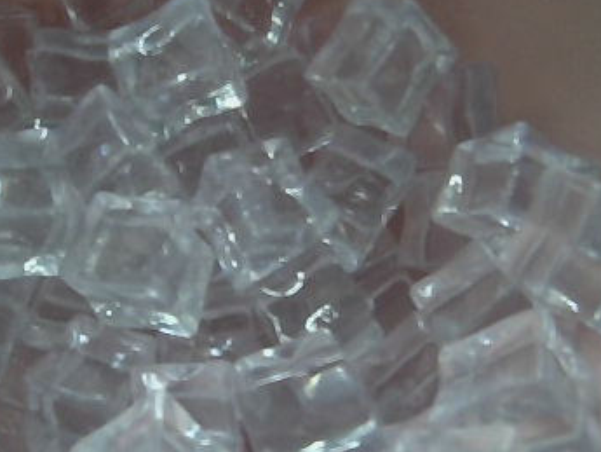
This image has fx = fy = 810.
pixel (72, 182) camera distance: 173 mm
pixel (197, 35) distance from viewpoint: 188 mm
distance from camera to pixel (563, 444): 141 mm
